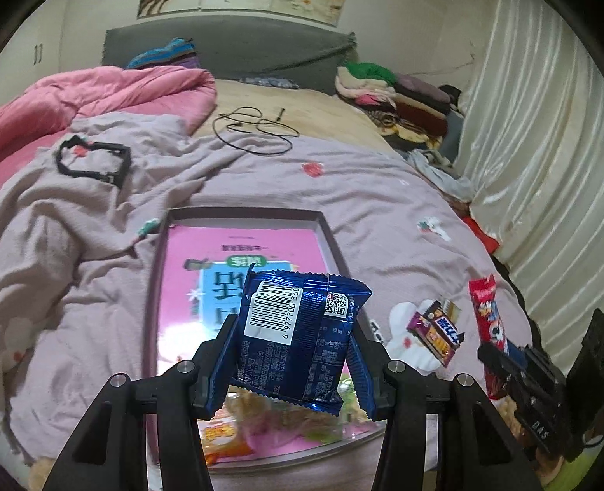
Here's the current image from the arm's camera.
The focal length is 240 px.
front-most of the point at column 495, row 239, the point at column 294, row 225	The point at column 294, row 225.
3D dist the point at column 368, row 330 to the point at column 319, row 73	205.0 cm.
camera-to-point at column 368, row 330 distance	23.9 cm.
